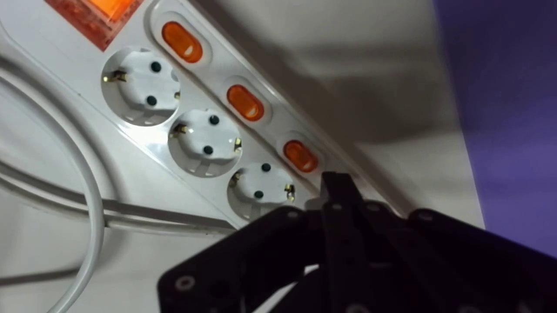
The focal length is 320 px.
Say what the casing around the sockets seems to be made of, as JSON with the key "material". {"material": "plastic"}
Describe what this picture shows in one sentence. A white power strip with round sockets and orange switches lies on a pale surface beside a looped cable, with a black gripper at the bottom and a purple area on the right.
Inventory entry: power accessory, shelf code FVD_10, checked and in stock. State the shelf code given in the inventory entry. The shelf code is FVD_10.
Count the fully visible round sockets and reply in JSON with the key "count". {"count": 3}
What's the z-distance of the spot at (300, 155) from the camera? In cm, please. 17.9 centimeters
